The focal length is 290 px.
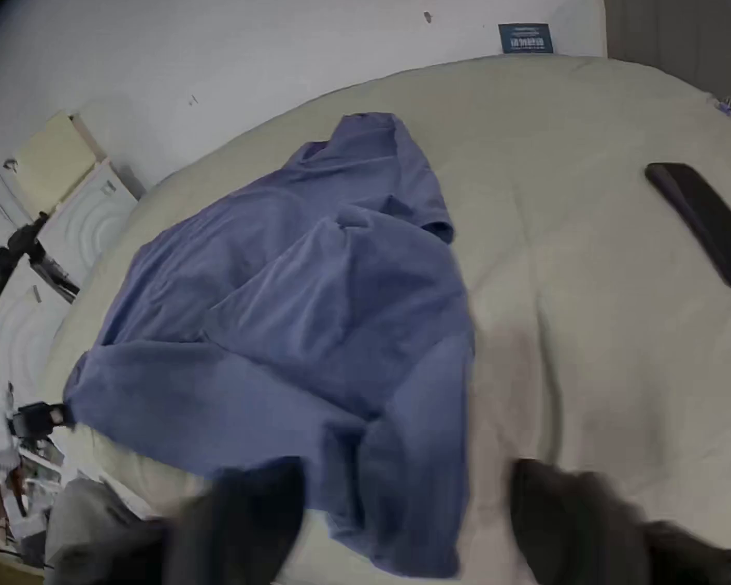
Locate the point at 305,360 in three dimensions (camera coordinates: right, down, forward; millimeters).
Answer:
(-39, 43, 186)

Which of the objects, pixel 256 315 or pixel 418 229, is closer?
pixel 418 229

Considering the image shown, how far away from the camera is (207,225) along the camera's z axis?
16.02 inches

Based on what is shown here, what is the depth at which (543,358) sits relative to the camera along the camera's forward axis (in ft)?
0.444

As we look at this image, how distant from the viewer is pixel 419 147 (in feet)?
1.070

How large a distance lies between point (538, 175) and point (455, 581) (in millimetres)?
308

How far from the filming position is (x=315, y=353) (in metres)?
0.186

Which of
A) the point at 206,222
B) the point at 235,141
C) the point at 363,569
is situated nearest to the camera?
the point at 363,569

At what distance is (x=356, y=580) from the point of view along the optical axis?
11.0 centimetres

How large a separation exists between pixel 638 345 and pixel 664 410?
4.1 cm

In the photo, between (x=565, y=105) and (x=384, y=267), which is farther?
(x=565, y=105)

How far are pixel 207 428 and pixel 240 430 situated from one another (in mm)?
44

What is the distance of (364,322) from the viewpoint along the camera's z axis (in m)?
0.189

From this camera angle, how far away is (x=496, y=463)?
0.116 metres

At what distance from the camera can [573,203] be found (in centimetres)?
19.2

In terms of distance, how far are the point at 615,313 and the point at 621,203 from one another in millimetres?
117

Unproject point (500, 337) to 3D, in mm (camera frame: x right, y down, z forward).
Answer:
(76, 24, 153)

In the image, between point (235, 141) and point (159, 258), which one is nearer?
point (159, 258)

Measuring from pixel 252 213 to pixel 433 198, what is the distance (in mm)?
234

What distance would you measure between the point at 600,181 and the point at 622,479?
24.1 cm

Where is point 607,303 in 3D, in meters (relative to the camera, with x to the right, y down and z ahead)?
(0.144, 0.002, 0.136)

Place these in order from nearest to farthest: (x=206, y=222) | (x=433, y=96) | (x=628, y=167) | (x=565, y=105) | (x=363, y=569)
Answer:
(x=363, y=569) < (x=628, y=167) < (x=565, y=105) < (x=206, y=222) < (x=433, y=96)

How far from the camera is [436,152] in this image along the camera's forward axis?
1.007ft
